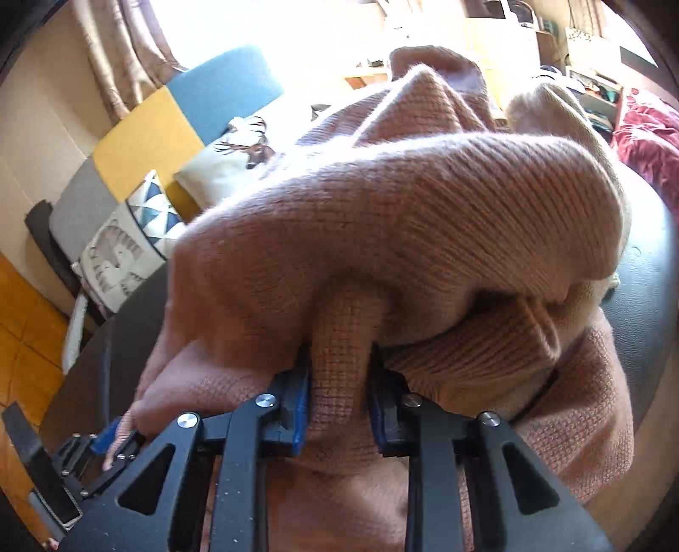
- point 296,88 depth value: 787 millimetres
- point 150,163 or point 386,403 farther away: Point 150,163
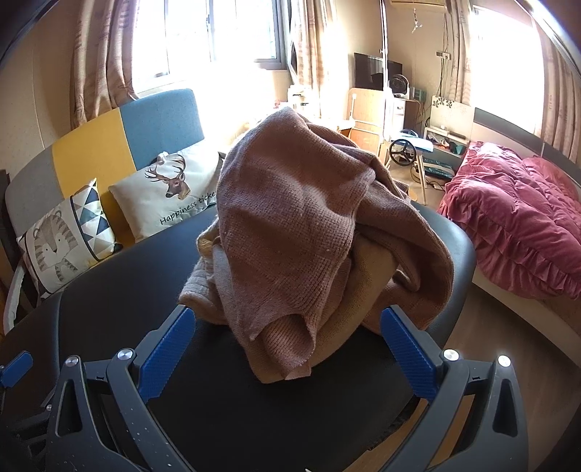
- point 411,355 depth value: 73 millimetres
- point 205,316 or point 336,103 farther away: Point 336,103
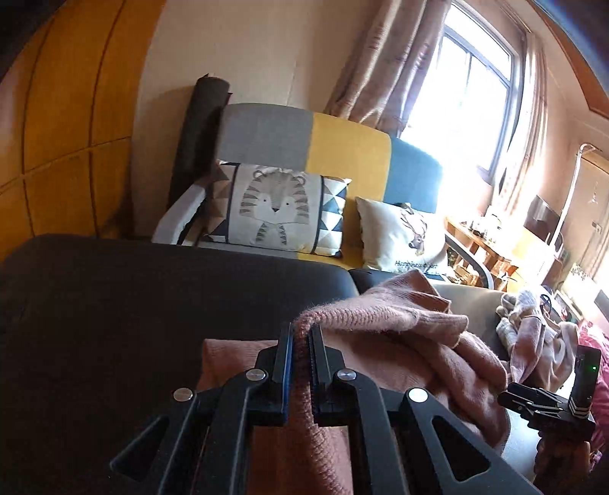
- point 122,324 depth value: 263 millimetres
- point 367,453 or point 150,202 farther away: Point 150,202
